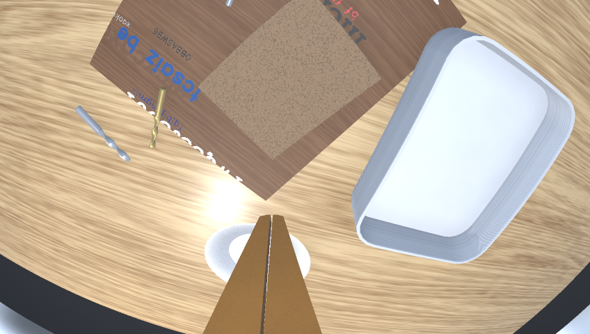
Tell me the distance from the viewpoint to the bin at (460, 150). No need to be exact. about 354mm
Depth to the spot at (447, 260), please. No need to be exact. about 387mm
Let me know the depth of the box at (289, 76). No need to be exact. about 293mm
Find the distance between the spot at (371, 193) and the camera. No need to be exact. about 333mm
